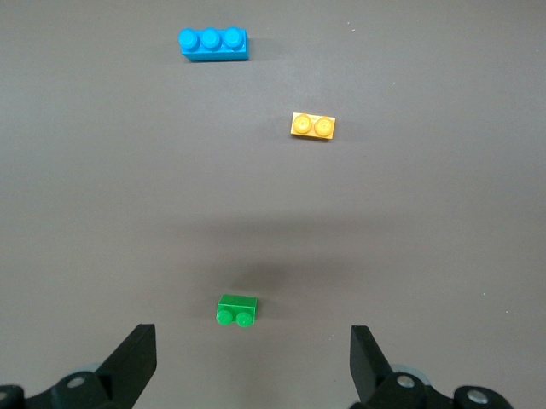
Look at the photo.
The point at <263, 350> lies at roughly 59.9 cm from the camera.
The point at <151, 386> is at a depth of 62.1 cm.
Of the point at <526, 59> and the point at <39, 319>, nearest the camera position is the point at <526, 59>.
Weighing the point at <458, 396> against the point at <293, 331> for camera distance, the nearer is the point at <458, 396>.
The photo places the point at <167, 257> at a depth of 57.3 cm.
